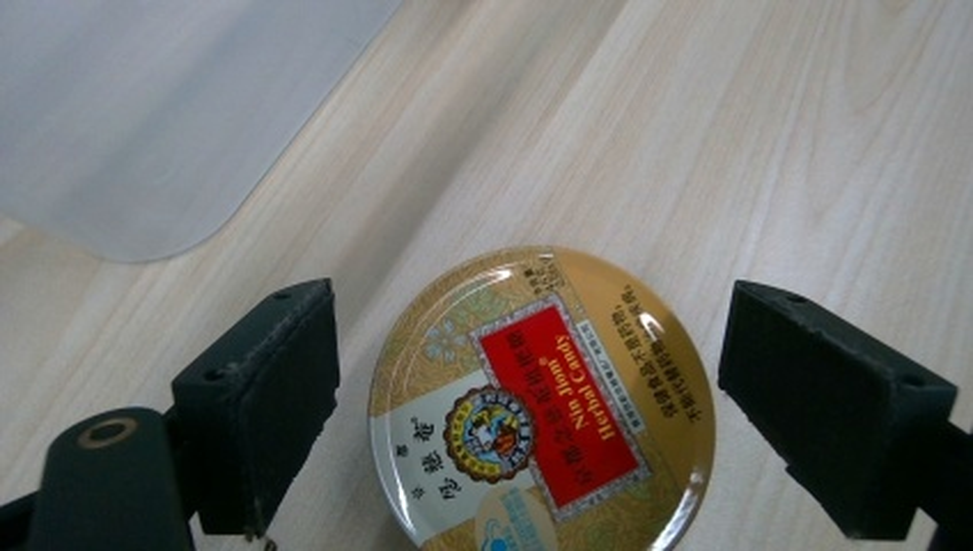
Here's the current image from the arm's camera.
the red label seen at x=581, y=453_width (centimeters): 1.5
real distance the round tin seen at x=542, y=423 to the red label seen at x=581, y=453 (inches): 0.4
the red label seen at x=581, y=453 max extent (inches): 1.4
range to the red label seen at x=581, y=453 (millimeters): 97
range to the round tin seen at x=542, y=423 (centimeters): 9.9
